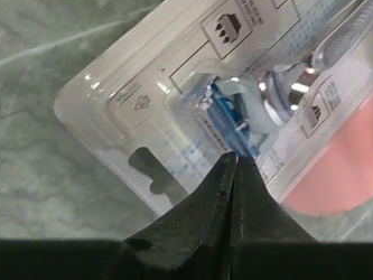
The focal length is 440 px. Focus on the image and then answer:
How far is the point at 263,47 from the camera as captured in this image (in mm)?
153

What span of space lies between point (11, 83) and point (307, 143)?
0.113 m

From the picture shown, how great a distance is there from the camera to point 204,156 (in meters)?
0.156

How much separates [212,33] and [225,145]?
3.8 cm

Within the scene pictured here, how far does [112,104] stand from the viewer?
13.7 cm

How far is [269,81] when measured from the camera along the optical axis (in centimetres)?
14.5

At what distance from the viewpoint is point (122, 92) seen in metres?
0.136

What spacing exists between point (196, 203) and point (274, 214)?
18 millimetres

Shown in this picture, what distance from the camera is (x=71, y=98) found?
0.442 ft

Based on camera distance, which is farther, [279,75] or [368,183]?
[368,183]

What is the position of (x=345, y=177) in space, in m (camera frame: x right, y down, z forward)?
(0.083, 0.020, 0.224)

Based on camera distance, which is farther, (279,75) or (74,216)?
(74,216)

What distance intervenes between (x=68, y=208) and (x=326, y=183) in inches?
4.76

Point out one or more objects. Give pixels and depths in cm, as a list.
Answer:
- razor pack (333, 34): 15.3 cm

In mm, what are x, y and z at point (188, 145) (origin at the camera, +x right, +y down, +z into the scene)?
(1, 2, 152)

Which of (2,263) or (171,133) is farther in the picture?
(171,133)

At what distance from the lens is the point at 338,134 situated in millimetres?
202

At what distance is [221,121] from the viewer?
0.475 feet
